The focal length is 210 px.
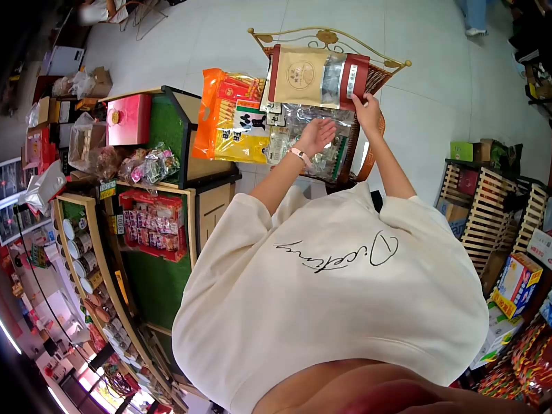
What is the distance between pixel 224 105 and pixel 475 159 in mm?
1576

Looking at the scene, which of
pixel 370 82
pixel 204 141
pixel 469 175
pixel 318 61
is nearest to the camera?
pixel 318 61

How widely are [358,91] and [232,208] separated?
445 mm

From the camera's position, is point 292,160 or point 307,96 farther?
point 307,96

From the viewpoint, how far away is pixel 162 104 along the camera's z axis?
95.3cm

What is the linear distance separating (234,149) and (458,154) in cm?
143.2

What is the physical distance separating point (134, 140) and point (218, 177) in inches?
22.79

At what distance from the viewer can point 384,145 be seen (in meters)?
0.426

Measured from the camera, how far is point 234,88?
72.6cm

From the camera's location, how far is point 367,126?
17.62 inches

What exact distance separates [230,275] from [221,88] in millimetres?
744

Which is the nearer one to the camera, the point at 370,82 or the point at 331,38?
the point at 331,38

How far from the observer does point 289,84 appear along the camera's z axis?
1.862 ft

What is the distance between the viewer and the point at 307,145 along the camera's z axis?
0.489m

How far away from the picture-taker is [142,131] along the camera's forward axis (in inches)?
37.96

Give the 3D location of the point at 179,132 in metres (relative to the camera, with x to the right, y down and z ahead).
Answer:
(-0.517, -0.387, 0.982)

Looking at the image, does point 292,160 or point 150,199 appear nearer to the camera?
point 292,160

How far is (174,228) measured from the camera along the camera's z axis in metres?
0.994

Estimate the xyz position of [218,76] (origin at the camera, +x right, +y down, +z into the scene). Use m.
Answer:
(-0.245, -0.517, 0.709)

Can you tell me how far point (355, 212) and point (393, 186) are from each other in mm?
130

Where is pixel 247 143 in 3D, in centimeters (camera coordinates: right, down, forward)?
(-12.0, -25.8, 82.9)

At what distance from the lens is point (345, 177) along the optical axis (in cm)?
102.2

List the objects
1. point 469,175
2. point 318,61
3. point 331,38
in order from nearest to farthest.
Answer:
point 331,38 → point 318,61 → point 469,175
